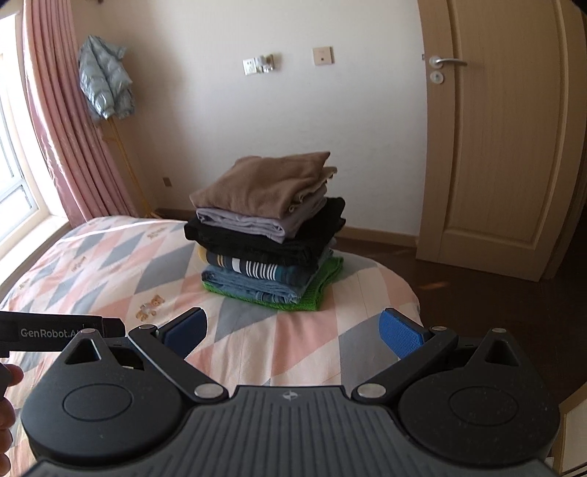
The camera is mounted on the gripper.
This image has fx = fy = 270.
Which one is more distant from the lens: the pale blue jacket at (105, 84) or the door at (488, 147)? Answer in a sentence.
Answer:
The farther one is the pale blue jacket.
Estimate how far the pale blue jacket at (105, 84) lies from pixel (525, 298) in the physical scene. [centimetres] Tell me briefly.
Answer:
Just about 281 centimetres.
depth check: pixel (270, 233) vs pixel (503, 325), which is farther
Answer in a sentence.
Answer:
That would be pixel (503, 325).
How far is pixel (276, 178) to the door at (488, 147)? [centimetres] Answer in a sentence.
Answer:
My estimate is 104 centimetres.
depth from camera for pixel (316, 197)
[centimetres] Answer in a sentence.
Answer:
Its depth is about 52 centimetres.
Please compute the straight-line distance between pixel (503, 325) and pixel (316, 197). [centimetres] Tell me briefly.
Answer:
Just about 118 centimetres.
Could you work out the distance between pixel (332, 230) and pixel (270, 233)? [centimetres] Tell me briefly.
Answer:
Somewhere around 13 centimetres.
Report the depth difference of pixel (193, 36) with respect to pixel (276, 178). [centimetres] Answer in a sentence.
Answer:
It's 72 centimetres deeper.
